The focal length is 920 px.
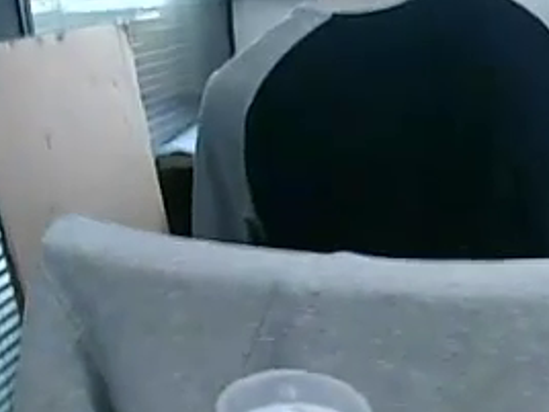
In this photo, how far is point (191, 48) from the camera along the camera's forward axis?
5.855ft

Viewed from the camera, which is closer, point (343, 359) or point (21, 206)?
point (343, 359)

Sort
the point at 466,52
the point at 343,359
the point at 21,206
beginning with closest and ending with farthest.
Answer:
the point at 343,359, the point at 466,52, the point at 21,206

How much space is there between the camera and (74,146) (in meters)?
1.241

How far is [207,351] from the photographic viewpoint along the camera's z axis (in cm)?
56.3

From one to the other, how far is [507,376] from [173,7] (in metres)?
1.323

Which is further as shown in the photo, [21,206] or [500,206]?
[21,206]

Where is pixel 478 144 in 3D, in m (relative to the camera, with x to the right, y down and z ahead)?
(0.166, -0.050, 0.753)

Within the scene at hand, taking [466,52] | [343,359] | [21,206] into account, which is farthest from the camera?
[21,206]

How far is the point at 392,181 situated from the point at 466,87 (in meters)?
0.096

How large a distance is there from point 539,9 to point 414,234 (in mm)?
208

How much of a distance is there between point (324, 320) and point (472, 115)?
0.947 ft

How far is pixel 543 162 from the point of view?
0.756 m

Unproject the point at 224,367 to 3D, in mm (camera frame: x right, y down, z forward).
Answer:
(-31, 99, 563)

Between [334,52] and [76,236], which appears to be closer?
[76,236]

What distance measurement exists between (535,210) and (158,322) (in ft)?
1.173

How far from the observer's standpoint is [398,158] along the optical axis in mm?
771

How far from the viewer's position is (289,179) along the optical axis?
31.88 inches

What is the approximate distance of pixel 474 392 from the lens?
522 mm

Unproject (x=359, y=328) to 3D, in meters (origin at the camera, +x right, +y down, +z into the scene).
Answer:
(0.049, 0.071, 0.528)

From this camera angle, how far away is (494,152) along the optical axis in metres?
0.752

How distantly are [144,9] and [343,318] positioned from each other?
1.179 meters

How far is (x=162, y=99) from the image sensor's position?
1668 millimetres
